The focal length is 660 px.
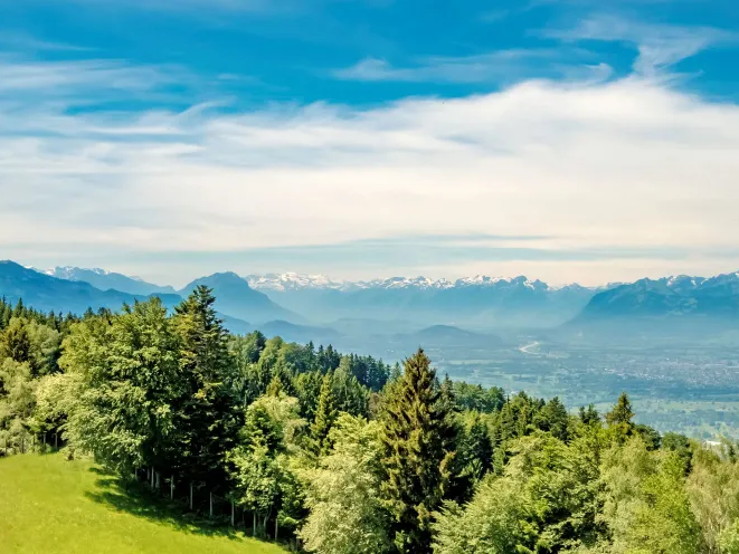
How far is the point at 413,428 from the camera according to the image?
5120cm

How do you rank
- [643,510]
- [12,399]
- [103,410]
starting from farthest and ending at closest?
1. [12,399]
2. [103,410]
3. [643,510]

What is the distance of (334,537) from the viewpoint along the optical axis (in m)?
48.4

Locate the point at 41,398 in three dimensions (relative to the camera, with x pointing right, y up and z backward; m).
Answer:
(-29.54, -10.96, -60.53)

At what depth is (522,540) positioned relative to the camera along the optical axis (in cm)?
4601

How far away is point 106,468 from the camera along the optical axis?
2310 inches

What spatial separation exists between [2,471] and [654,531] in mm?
50794

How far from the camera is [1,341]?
262 feet

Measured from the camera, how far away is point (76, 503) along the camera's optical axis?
50.1 meters

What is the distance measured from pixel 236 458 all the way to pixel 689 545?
1411 inches

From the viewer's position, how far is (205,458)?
57.5 meters

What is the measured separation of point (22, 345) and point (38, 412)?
674 inches

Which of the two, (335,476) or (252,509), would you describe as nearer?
(335,476)

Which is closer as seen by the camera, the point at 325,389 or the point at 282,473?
the point at 282,473

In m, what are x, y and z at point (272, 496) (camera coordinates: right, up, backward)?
(-8.23, -18.65, -56.30)

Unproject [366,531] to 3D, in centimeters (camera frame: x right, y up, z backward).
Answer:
(-24, -1888, -4903)

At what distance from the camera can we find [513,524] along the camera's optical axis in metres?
45.3

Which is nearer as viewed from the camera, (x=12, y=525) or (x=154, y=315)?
(x=12, y=525)

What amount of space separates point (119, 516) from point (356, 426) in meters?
18.8

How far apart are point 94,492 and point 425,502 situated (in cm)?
2624

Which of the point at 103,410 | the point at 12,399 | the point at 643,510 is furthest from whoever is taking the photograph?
the point at 12,399

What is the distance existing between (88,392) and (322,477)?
19243mm

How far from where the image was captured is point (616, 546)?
144 ft
